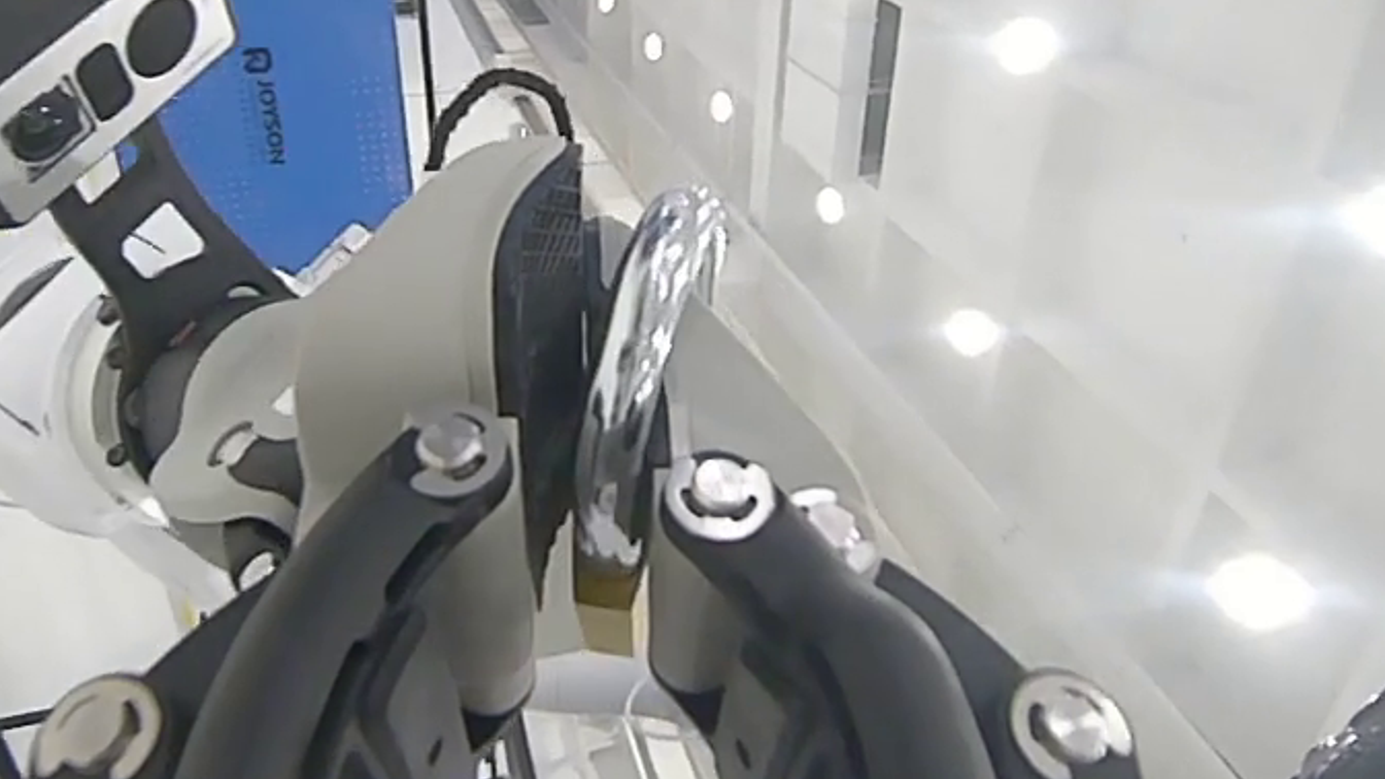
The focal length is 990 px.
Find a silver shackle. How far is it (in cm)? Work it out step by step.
Location: (656, 314)
Opposite edges: (589, 556), (690, 188)
Apparent size = √((690 - 589)² + (556 - 188)²) = 382 px
Actual size ≈ 4.7 cm
Distance from the camera = focal length × actual size / apparent size = 990 × 4.7 / 382 = 12.2 cm
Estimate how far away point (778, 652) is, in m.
0.080
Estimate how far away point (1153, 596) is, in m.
4.862
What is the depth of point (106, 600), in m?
3.046
